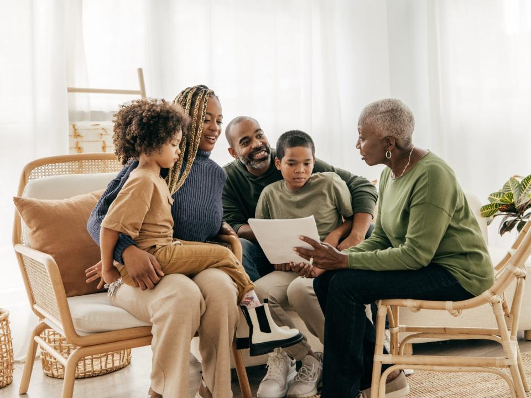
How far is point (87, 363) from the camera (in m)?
2.164
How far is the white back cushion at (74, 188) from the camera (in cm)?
202.3
